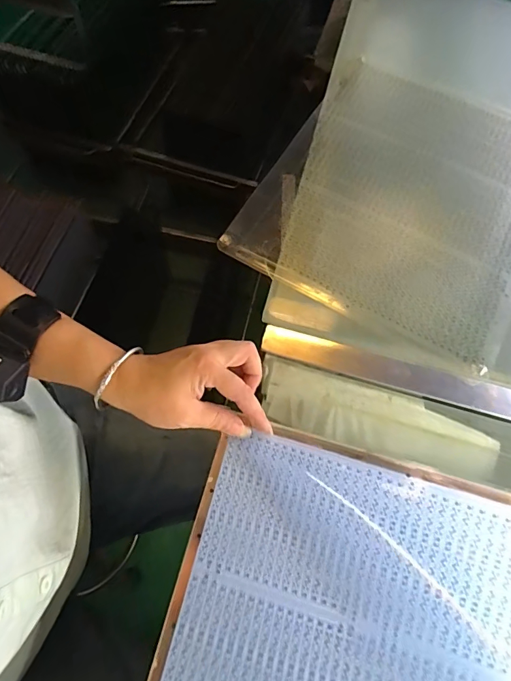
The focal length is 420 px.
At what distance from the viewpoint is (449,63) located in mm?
586

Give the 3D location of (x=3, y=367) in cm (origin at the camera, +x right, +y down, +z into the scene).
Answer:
(-18.8, 1.9, 29.5)

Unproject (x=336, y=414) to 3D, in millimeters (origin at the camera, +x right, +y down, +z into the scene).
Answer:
(74, 67, 405)

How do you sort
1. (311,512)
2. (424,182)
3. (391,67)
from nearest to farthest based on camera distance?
(311,512) < (424,182) < (391,67)

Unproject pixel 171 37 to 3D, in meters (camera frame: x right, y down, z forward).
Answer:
(-0.283, -1.016, 1.307)

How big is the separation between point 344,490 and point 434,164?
408mm

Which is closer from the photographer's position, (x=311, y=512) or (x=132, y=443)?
(x=311, y=512)

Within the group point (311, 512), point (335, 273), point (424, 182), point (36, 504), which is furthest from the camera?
point (424, 182)

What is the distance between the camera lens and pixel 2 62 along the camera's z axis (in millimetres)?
972

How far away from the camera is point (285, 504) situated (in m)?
0.367

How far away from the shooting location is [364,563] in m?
0.350

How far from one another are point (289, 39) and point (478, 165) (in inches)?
38.49

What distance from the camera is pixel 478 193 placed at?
0.510 metres

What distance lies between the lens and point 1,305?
12.69 inches

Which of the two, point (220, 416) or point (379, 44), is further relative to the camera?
point (379, 44)

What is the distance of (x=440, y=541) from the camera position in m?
0.334

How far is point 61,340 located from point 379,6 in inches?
27.45

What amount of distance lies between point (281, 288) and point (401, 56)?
42.5 cm

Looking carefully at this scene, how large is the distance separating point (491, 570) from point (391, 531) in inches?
2.66

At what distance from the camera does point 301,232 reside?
0.469m

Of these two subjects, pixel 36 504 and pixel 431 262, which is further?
pixel 431 262

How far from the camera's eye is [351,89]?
56.2 centimetres

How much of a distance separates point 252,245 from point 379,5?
1.609 ft
